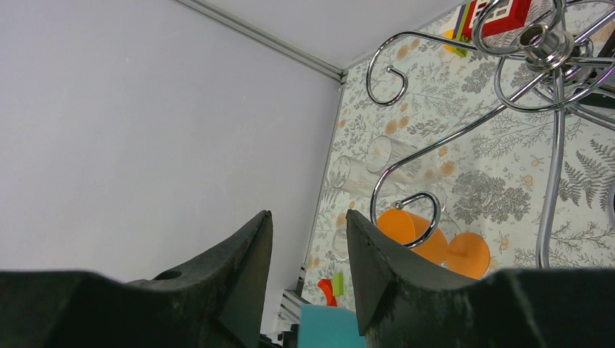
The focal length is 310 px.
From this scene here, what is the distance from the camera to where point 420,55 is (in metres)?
0.713

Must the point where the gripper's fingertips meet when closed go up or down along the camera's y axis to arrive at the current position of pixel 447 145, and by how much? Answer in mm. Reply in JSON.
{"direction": "up", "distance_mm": 78}

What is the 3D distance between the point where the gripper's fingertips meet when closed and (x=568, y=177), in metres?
0.422

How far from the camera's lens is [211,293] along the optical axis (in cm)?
6.2

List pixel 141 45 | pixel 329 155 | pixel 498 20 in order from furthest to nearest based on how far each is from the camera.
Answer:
1. pixel 329 155
2. pixel 141 45
3. pixel 498 20

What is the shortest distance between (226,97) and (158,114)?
0.188 m

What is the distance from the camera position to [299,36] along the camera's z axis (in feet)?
2.998

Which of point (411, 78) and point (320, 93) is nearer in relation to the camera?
point (411, 78)

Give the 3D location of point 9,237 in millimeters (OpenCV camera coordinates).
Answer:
(-643, 128, 663)

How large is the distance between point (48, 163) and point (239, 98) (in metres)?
0.482

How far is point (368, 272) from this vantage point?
3.57 inches

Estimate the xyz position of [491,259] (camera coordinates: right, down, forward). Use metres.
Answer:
(0.267, 0.122, 0.460)

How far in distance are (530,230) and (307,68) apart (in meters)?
0.802

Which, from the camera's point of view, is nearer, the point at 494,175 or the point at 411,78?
the point at 494,175

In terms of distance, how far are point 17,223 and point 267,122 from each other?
2.085ft

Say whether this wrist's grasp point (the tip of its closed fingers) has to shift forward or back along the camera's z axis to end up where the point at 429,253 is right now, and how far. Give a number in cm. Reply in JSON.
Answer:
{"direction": "forward", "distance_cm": 25.7}

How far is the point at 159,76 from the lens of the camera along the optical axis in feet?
2.655

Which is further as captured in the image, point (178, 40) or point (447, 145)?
point (178, 40)

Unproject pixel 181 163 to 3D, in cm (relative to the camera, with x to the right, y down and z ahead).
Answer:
(-34.3, -3.8, 83.3)

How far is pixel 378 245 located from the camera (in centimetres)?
9.6

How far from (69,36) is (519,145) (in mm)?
949

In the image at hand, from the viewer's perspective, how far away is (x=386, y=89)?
79.1 cm

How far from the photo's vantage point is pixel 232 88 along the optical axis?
2.966 ft

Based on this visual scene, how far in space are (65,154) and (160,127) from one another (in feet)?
0.702

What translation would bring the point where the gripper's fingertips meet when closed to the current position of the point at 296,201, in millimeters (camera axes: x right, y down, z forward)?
(-44, 59, 849)

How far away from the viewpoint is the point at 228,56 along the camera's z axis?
35.40 inches

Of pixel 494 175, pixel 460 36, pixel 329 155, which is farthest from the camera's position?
pixel 329 155
